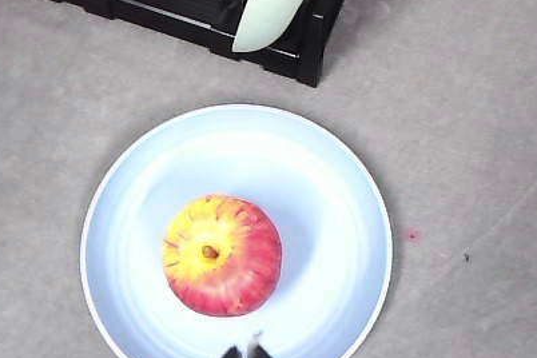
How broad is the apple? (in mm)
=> about 69 mm
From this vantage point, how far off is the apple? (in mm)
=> about 344 mm
